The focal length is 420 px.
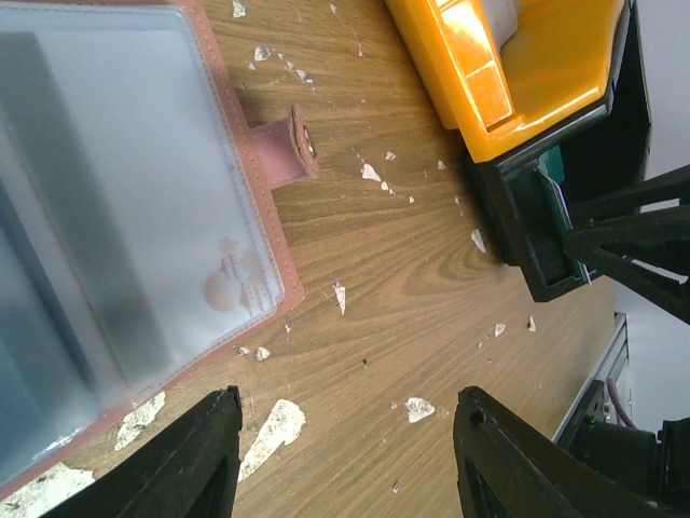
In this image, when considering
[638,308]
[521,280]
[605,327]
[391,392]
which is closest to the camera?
[391,392]

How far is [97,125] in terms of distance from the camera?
10.2cm

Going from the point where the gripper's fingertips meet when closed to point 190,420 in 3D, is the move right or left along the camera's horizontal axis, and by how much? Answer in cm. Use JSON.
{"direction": "left", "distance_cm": 2.9}

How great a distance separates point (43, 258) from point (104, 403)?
38 millimetres

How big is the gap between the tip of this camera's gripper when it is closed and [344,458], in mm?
99

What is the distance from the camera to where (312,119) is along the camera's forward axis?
16.8 cm

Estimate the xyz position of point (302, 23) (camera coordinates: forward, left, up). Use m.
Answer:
(0.165, 0.016, 0.094)

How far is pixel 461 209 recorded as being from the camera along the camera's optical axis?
261 millimetres

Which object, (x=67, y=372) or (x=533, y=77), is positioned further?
(x=533, y=77)

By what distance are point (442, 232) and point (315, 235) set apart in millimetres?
101

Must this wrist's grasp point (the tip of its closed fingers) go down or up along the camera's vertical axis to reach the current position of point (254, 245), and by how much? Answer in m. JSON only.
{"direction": "up", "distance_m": 0.040}

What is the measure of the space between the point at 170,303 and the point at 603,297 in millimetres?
588

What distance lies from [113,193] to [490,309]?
0.249 metres

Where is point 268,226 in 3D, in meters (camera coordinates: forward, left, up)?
(0.145, 0.026, 0.013)

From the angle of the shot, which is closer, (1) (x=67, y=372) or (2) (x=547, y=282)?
(1) (x=67, y=372)

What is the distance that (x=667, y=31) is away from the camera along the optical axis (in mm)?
536

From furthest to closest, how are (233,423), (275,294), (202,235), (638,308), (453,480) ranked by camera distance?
(638,308)
(453,480)
(275,294)
(202,235)
(233,423)

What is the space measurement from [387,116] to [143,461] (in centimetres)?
18.2

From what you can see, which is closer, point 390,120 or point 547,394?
point 390,120

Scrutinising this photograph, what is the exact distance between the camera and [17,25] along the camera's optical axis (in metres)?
0.092

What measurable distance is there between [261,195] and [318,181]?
1.37 inches

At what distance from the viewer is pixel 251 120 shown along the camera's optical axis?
0.483ft

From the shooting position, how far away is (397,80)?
0.212 meters

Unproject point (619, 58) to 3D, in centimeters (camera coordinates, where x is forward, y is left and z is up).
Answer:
(22.6, -14.9, 11.1)

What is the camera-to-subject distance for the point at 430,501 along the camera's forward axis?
233 millimetres

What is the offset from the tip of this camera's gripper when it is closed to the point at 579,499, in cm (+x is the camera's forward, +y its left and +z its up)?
(-4.3, -2.9, 0.5)

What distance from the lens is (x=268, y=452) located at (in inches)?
5.98
